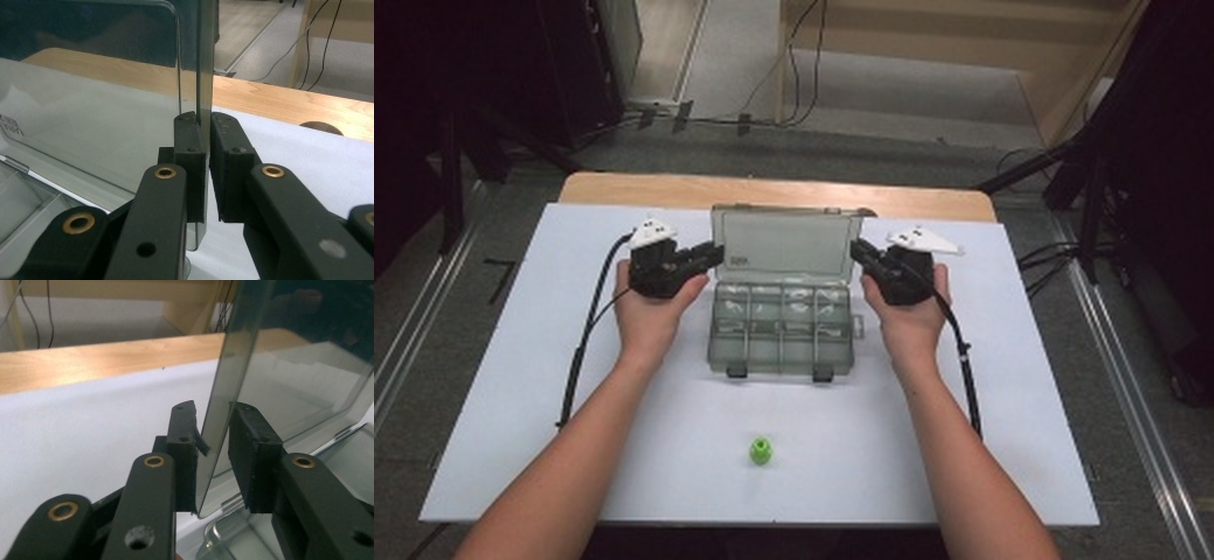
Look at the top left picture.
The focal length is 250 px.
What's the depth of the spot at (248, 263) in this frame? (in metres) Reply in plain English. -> The spot at (248, 263) lies at roughly 0.169 metres from the camera.
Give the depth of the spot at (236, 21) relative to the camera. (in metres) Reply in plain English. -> From where the picture was taken, the spot at (236, 21) is about 2.431 metres away.
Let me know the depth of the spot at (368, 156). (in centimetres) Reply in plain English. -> Relative to the camera, the spot at (368, 156) sits at a depth of 22.5 centimetres.
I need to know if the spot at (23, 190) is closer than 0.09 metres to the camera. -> No.
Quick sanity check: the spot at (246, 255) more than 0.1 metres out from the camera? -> Yes.
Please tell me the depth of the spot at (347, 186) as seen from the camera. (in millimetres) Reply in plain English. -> Measured from the camera, the spot at (347, 186) is 205 millimetres away.
